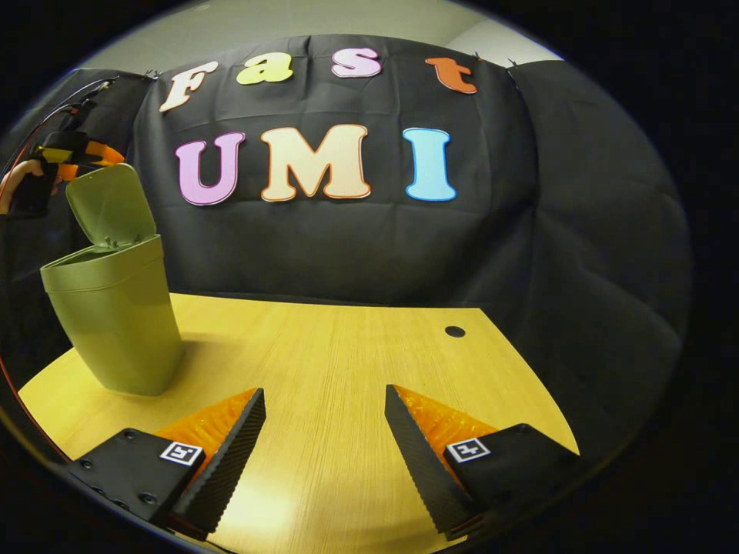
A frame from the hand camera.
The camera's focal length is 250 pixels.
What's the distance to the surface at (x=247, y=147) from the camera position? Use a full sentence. The surface at (x=247, y=147) sits 644 mm from the camera.
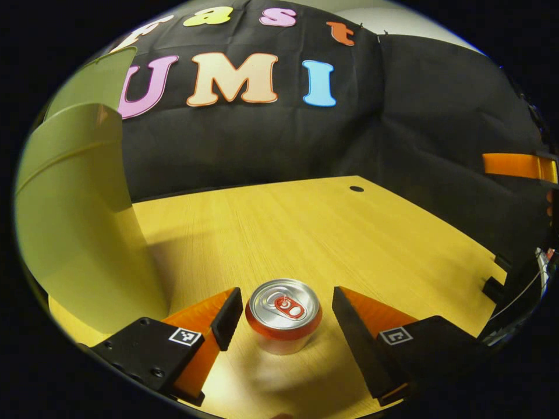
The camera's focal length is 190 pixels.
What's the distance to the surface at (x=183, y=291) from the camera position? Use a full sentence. The surface at (x=183, y=291) sits 216 mm from the camera.
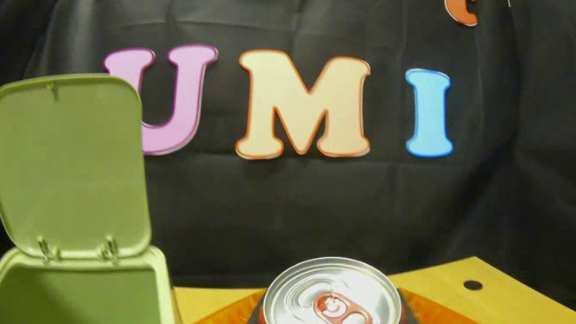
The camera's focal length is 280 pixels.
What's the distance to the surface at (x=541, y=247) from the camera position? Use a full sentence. The surface at (x=541, y=247) sits 520 mm from the camera.
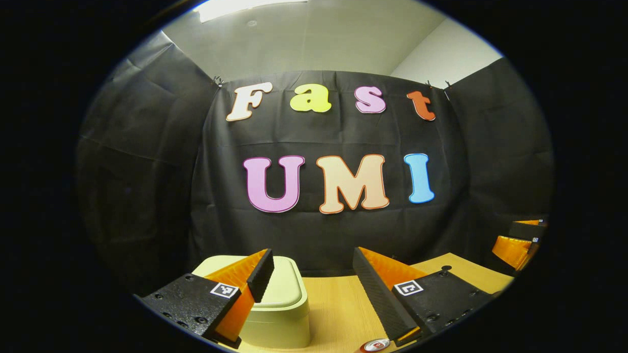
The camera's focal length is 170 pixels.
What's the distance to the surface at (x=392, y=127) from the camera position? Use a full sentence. The surface at (x=392, y=127) sits 721 mm from the camera.
